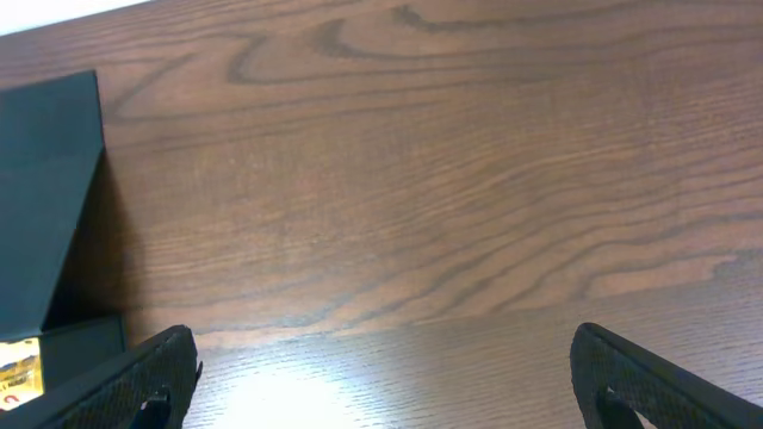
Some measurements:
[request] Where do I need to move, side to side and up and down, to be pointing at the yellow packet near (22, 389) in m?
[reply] Left 0.266 metres, down 0.167 metres
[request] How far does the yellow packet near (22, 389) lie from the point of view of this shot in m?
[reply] Approximately 0.286 metres
